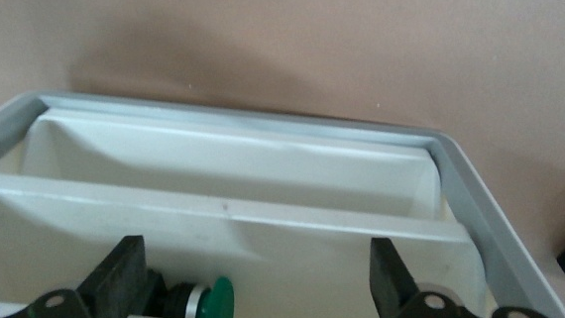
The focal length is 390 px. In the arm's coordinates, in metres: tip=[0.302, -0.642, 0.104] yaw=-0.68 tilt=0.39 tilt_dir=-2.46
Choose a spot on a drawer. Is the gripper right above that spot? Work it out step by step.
Drawer: at (230, 188)
Going straight down, the gripper lands at: (264, 221)
Gap right in the image ~ -0.032 m
Gap up in the image ~ -0.031 m (measured in the arm's xy plane; from this camera angle, the point appears above the landing spot)
Image right, in the arm's axes = (cos(yaw), sin(yaw)) = (cos(-0.68), sin(-0.68)) = (0.778, -0.629)
Image up, in the arm's axes = (-sin(yaw), cos(yaw)) = (0.629, 0.778)
Move = gap right * image right + gap up * image up = -0.032 * (0.778, -0.629) + (-0.031) * (0.629, 0.778) = (-0.044, -0.004) m
Target = tip + move = (0.302, -0.642) + (-0.044, -0.004) = (0.258, -0.646) m
Length of the move = sqrt((-0.044)**2 + (-0.004)**2) = 0.044 m
Lined up (within 0.02 m)? 0.044 >= 0.02, so no
